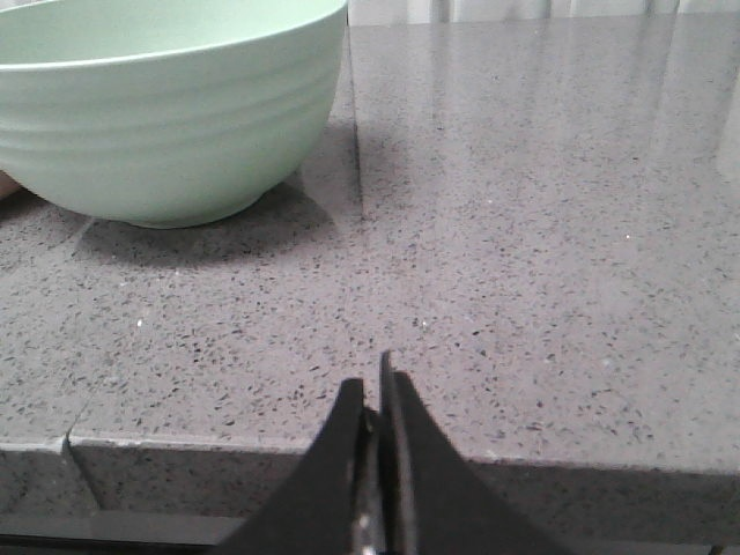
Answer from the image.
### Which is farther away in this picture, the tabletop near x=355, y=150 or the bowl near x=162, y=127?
The tabletop is farther.

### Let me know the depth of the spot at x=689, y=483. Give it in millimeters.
Maybe 163 mm.

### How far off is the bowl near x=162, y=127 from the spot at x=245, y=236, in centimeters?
They're about 7.7 cm apart.

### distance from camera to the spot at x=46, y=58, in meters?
About 0.330 m from the camera.

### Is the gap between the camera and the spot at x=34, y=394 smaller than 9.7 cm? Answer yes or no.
no

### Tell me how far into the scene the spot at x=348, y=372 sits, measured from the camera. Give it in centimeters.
It's about 20.1 cm away.

